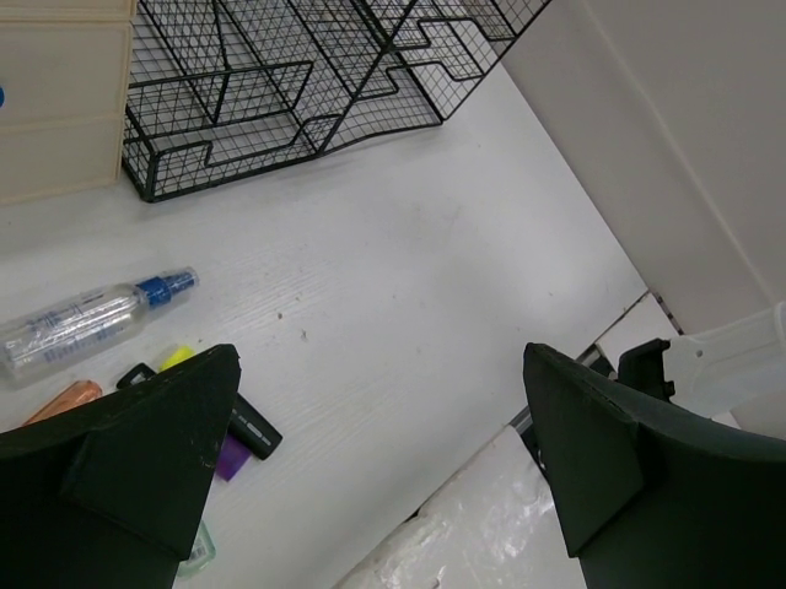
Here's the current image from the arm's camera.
Q: Where should a robot be, right or left of the drawer box at (64,73), to push it away from the side edge of the picture it's nearest?
A: left
Q: Does the right side of the frame lie nearer to the bottle at (58,336) than the left side does?
A: no
Q: Is the drawer box at (64,73) closer to the image's right edge than to its left edge?
A: no
